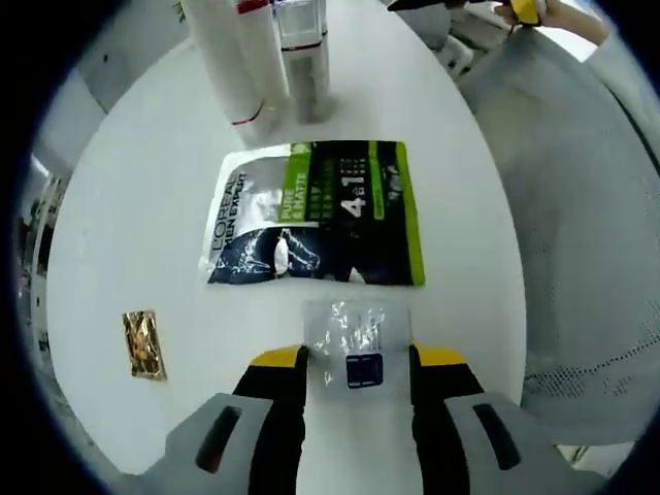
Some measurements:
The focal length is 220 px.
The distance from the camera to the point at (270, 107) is 152 millimeters.
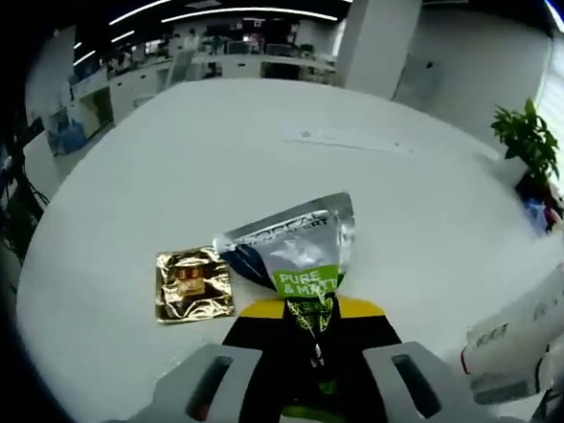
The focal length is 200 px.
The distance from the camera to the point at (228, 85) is 596 millimeters.
